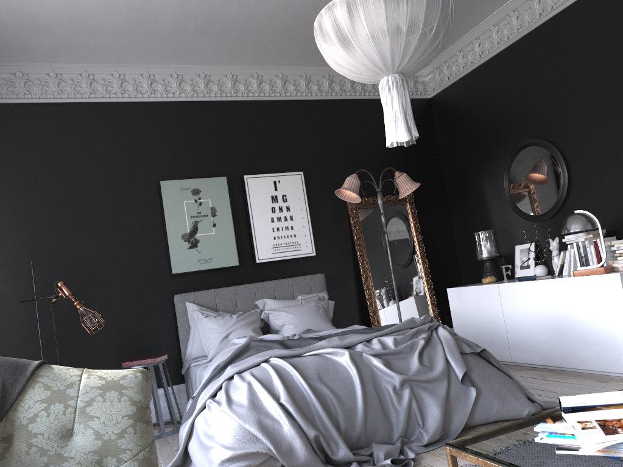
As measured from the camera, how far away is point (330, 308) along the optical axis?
609 centimetres

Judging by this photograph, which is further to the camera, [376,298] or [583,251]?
[376,298]

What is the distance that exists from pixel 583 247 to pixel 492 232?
4.93 feet

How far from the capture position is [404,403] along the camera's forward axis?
3597 millimetres

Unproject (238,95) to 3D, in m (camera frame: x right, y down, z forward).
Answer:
(-0.89, -1.67, 6.57)

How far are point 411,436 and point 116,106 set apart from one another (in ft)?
15.3

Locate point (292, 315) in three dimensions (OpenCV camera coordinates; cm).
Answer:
(-21, 86, 569)

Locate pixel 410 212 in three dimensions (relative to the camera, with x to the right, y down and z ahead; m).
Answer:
(1.31, -0.27, 7.17)

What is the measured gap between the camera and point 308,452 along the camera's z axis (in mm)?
3155

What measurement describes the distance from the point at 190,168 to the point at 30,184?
1.66 metres

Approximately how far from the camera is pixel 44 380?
189 centimetres

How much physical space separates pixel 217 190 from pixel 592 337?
413 cm

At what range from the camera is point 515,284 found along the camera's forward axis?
5553mm

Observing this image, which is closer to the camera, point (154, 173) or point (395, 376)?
point (395, 376)

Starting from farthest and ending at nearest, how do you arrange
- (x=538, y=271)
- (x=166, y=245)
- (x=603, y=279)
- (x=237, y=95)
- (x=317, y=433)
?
(x=237, y=95) > (x=166, y=245) > (x=538, y=271) > (x=603, y=279) > (x=317, y=433)

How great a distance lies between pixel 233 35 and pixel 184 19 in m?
0.61

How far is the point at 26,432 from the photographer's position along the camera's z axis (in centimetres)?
176

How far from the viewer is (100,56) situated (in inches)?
228

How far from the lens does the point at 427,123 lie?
298 inches

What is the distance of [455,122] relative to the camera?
719 cm

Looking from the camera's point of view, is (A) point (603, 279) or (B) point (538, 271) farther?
(B) point (538, 271)

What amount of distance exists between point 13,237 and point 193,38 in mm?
2755

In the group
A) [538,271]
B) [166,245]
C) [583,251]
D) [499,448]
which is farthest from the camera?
[166,245]
